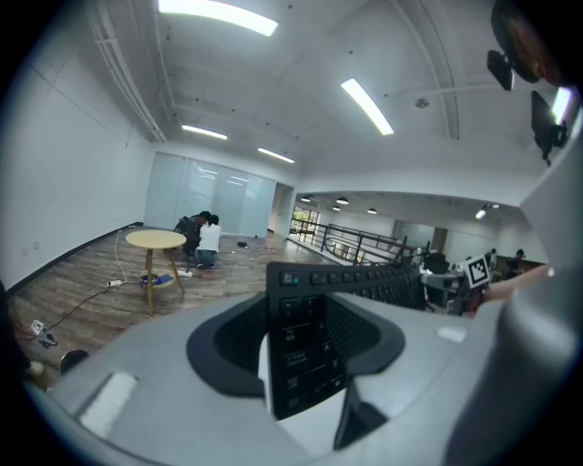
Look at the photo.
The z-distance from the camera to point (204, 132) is 2.52 metres.
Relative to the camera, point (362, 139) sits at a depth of 3.06 metres.
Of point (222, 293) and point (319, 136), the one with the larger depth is point (319, 136).
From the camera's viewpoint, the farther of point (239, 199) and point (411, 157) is point (239, 199).
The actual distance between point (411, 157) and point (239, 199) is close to 4.78 metres.
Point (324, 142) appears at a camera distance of 3.67 metres.
